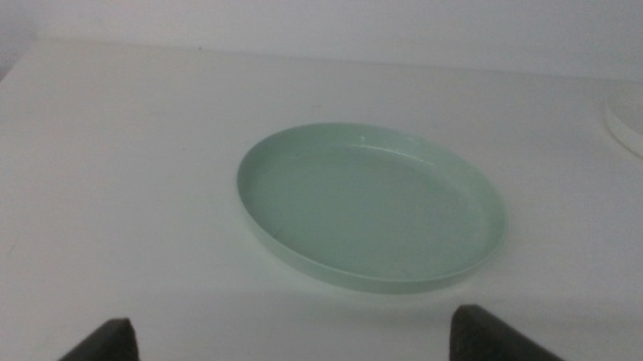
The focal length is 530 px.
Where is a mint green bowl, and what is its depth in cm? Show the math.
Location: (371, 204)
Edges: (237, 177), (501, 240)
Span in pixels = √((501 − 237)² + (240 − 177)²) = 271 px
Real span ≈ 18.1 cm
Distance from the camera = focal length × real span / span in pixels = 530 × 18.1 / 271 = 35.4 cm
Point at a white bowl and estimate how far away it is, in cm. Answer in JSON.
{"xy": [637, 128], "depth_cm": 53.2}
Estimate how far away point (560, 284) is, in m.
0.334
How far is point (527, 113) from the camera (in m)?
0.541
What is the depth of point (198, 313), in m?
0.292
